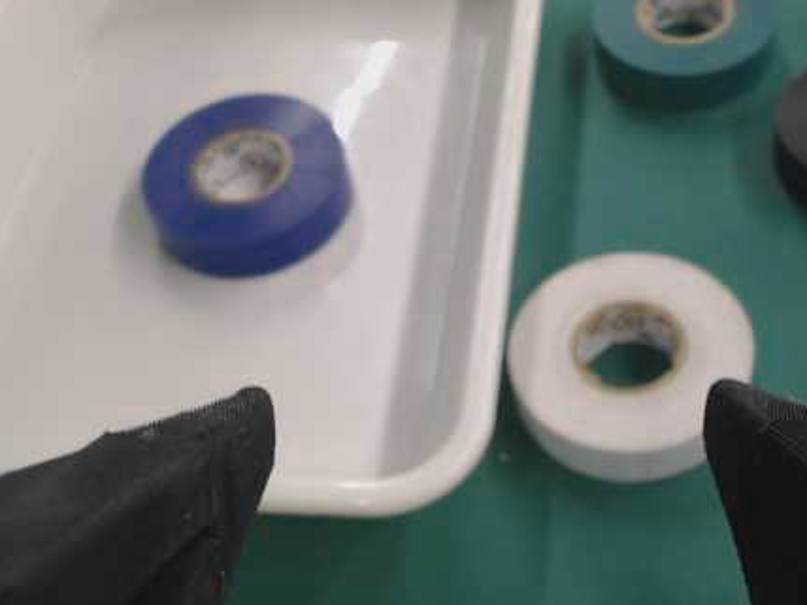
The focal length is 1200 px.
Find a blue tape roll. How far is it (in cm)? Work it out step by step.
Pixel: (247, 181)
Endpoints: (156, 216), (343, 154)
Apparent size = √((343 - 156)² + (216 - 154)²) = 197 px
Actual size ≈ 7.0 cm
Depth = focal length × actual size / apparent size = 1200 × 7.0 / 197 = 42.6 cm
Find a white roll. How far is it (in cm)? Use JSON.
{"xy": [608, 432], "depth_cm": 35.7}
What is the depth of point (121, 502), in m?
0.113
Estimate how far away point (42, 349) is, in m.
0.424
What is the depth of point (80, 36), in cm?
51.5
